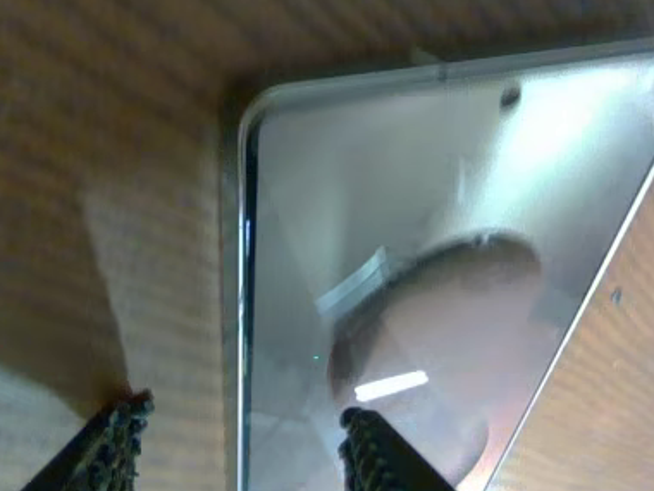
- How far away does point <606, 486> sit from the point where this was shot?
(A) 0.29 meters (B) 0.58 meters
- A
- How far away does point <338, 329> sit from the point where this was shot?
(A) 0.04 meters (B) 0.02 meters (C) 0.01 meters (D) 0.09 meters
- D
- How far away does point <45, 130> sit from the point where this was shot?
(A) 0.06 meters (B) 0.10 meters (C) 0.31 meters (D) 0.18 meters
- A
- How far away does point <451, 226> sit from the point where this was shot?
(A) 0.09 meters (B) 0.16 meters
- A
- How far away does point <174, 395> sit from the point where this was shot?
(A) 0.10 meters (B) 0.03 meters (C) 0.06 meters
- A
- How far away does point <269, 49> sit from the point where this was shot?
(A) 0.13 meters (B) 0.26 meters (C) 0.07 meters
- C
